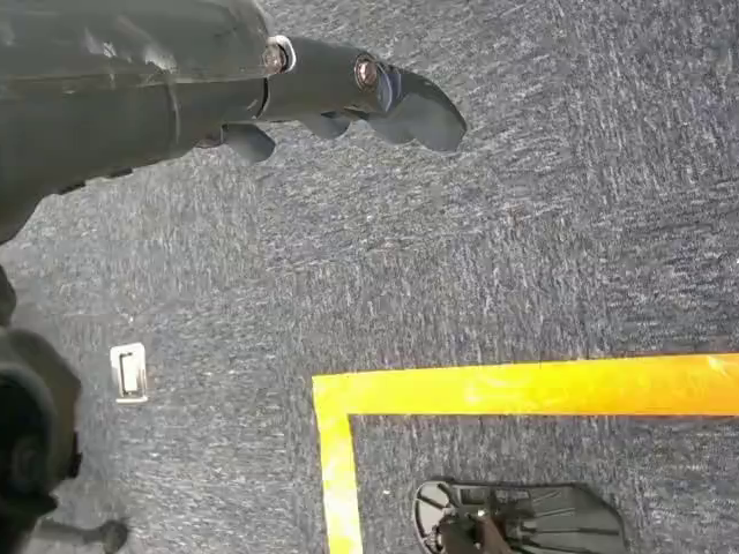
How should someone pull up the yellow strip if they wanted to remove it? Peel it slowly from one end.
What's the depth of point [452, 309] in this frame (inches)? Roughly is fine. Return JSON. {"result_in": 25}
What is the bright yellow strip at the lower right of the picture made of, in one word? Tape
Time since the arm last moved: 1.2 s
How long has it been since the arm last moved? 1.2 seconds
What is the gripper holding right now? Nothing, it looks empty.
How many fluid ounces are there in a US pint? There are 16 US fluid ounces in a US pint.
